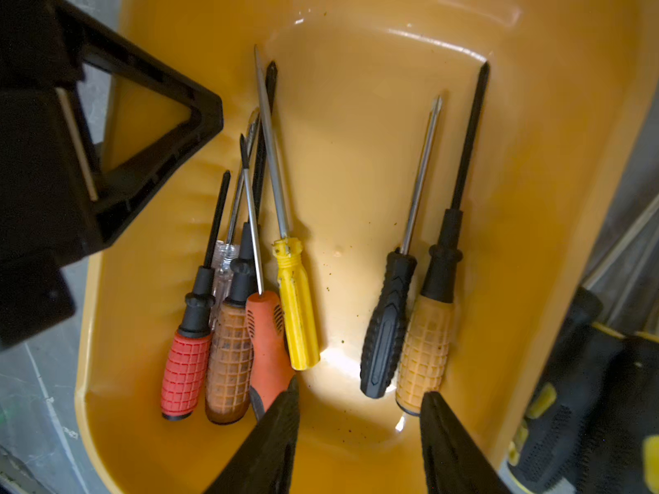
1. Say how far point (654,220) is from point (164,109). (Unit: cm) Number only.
22.3
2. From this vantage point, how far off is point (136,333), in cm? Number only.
13.7
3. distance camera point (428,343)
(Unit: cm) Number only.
13.0
